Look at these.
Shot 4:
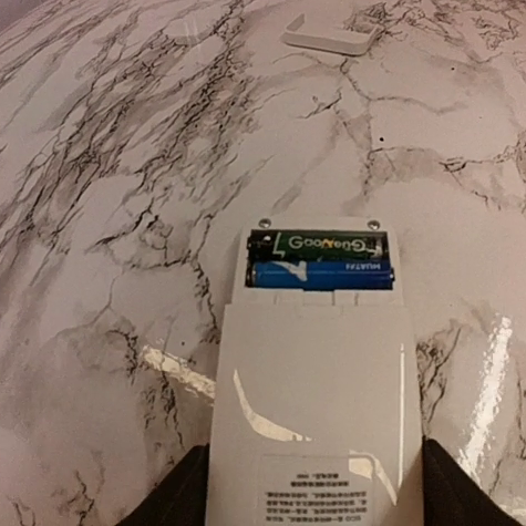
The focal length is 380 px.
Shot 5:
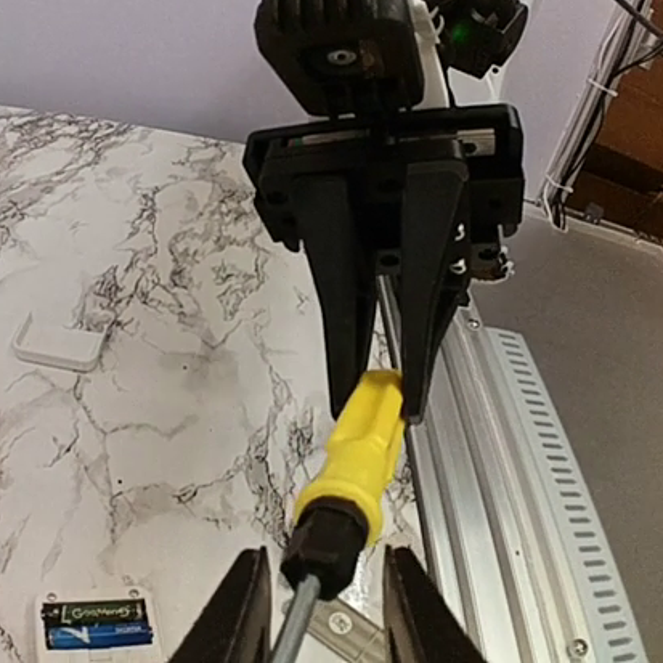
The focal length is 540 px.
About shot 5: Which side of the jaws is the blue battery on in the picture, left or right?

left

